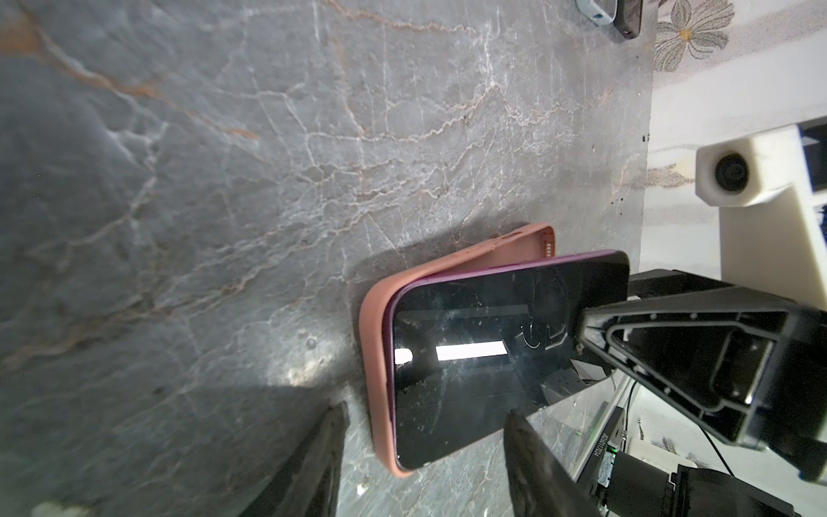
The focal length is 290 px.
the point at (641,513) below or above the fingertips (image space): below
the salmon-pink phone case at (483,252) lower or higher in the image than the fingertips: higher
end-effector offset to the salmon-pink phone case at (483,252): right 1.2 inches, up 1.1 inches, forward 2.5 inches
